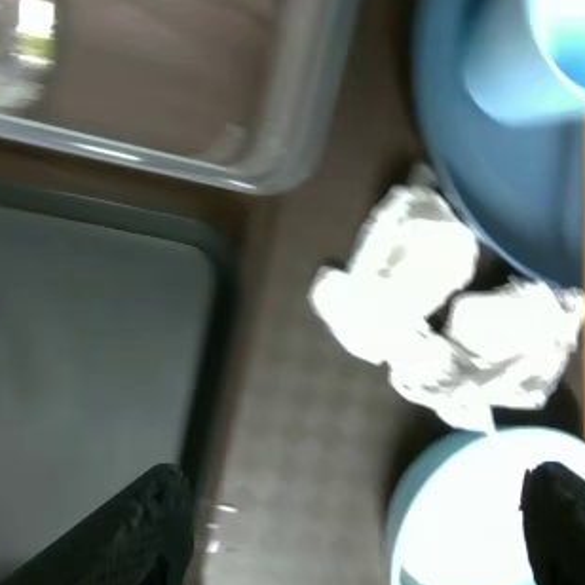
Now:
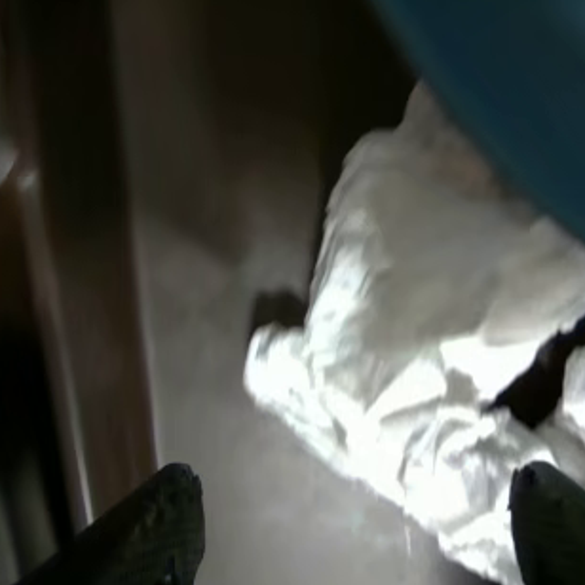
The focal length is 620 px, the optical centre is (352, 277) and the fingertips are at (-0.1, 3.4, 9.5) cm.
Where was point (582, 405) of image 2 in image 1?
[459, 321]
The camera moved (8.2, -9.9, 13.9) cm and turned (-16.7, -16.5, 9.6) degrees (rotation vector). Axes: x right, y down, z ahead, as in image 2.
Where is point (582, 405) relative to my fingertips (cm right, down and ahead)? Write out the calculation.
Match in image 1: (459, 321)
Lens distortion: small
With the camera's turn undone = (459, 321) rotated by (16.7, 16.5, -9.6) degrees = (655, 95)
Shift in y = 95 − 405 = -310 px
Pixels from centre = 95 − 277 = -182 px
Depth = (focal length × move down − pixels from centre × move ahead) / shift = (620 × (-9.9) − (-182) × 13.9) / (-310) = (-6138 − (-2529.8)) / (-310) = -3608.2 / (-310) = 11.6 cm
Right of the camera = (x − centre x) × depth / focal length = (582 − 352) × 11.6 / 620 = 4.3 cm
Down from the camera = (y − centre y) × depth / focal length = (405 − 277) × 11.6 / 620 = 2.4 cm
Offset = (right, down, depth) − fingertips = (4.3, 2.4, 11.6) − (-0.1, 3.4, 9.5) = (4.4, -1.0, 2.1) cm
Is that point where the fingertips would close? no
